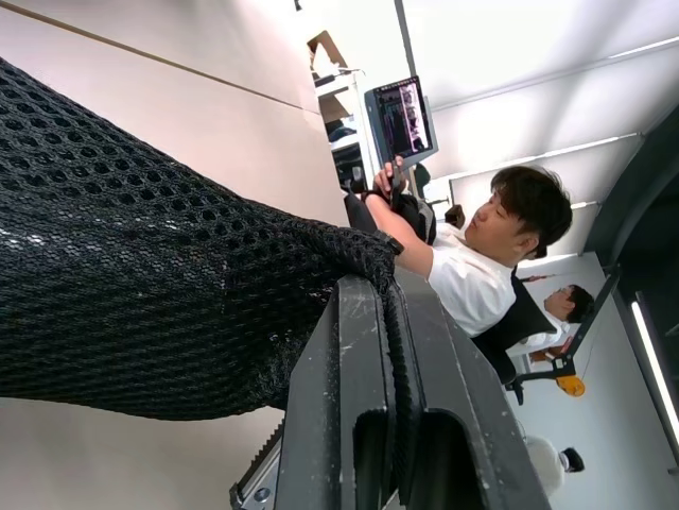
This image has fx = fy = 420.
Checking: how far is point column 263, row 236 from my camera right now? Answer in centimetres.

9.8 cm

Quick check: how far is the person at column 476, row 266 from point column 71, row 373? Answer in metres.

0.938 m

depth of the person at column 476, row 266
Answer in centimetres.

95.5 cm

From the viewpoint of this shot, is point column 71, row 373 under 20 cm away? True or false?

true

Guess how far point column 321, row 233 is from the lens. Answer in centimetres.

9.6 cm

